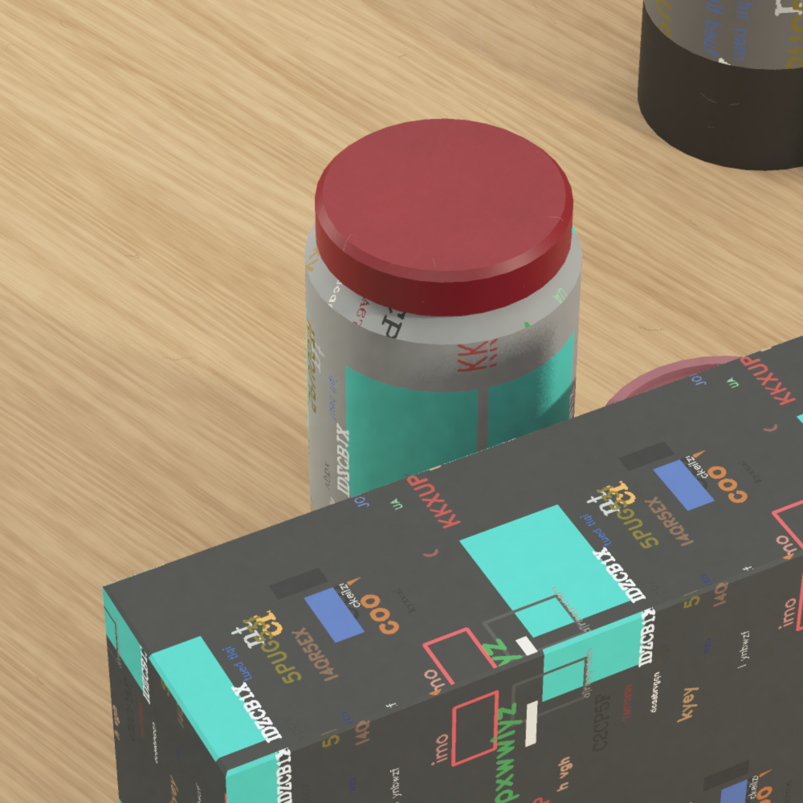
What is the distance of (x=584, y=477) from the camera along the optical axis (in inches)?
29.84

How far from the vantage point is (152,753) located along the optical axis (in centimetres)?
73.9

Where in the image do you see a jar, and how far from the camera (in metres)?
[436,302], 0.859 metres

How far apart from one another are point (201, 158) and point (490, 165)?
0.762 feet

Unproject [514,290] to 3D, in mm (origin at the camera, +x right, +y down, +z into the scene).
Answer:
(28, -28, 863)

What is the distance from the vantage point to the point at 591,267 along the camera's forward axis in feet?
3.48

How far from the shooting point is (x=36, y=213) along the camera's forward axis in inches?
42.54

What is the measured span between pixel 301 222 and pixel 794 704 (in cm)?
34.8

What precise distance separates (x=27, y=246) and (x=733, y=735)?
14.73 inches

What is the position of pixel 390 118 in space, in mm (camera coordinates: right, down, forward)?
(-4, -92, 1117)

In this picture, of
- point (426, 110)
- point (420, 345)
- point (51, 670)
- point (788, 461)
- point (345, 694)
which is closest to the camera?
point (345, 694)

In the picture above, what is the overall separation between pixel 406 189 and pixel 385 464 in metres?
0.07

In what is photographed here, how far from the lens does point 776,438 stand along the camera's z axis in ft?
2.52

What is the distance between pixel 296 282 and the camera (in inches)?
41.59

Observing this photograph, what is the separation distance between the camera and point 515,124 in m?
1.11

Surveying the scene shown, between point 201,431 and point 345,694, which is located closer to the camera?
point 345,694

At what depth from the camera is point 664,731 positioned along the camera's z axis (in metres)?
0.76
